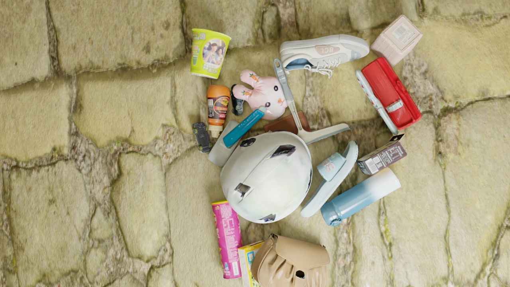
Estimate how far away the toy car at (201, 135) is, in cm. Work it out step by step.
Opposite edges: (197, 122), (206, 153)
Real size across the line of sight ≈ 9.1 cm
Size in the image = √((206 - 197)² + (153 - 122)²) = 32 px
Focal length ≈ 370 px
Distance from the camera = focal length · real size / size in the image = 370 · 9.1 / 32 = 105.2 cm
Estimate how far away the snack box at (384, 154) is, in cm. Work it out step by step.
Opposite edges: (356, 162), (404, 135)
Real size across the line of sight ≈ 14.3 cm
Size in the image = √((404 - 356)² + (162 - 135)²) = 55 px
Distance from the camera = focal length · real size / size in the image = 370 · 14.3 / 55 = 96.2 cm
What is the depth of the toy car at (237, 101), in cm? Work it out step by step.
Opposite edges: (235, 84), (239, 115)
Real size across the line of sight ≈ 9.0 cm
Size in the image = √((239 - 235)² + (115 - 84)²) = 31 px
Distance from the camera = focal length · real size / size in the image = 370 · 9.0 / 31 = 107.4 cm
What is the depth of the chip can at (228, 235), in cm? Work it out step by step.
Opposite edges: (222, 200), (236, 278)
Real size across the line of sight ≈ 22.0 cm
Size in the image = √((236 - 222)² + (278 - 200)²) = 79 px
Distance from the camera = focal length · real size / size in the image = 370 · 22.0 / 79 = 103.0 cm
